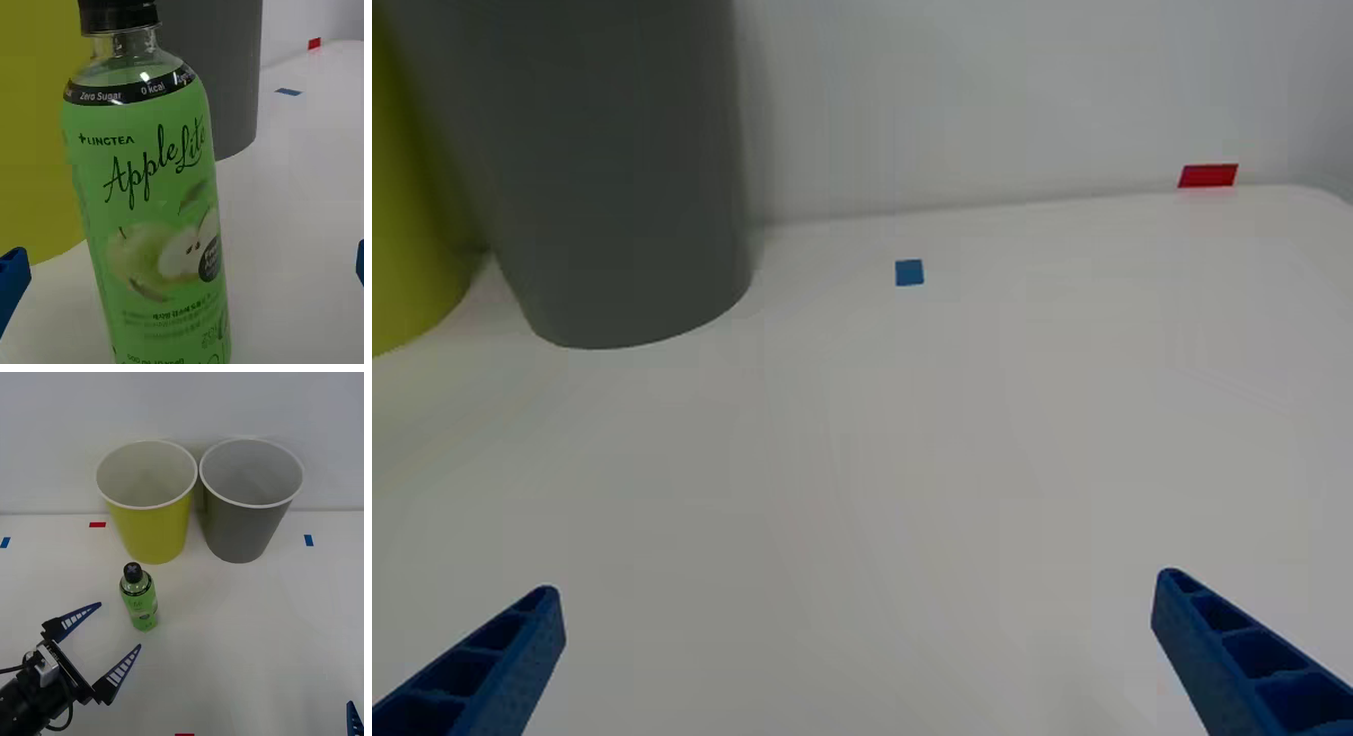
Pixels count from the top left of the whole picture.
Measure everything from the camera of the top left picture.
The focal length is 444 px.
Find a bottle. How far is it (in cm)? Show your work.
Pixel: (148, 196)
Edge pixels: (78, 196), (215, 179)
Apparent size = √((215 − 78)² + (196 − 179)²) = 138 px
Real size ≈ 5.9 cm
Distance from the camera = focal length × real size / apparent size = 444 × 5.9 / 138 = 19.0 cm
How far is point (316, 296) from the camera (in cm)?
28.1
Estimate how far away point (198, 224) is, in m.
0.19
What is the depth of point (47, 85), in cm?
29.8
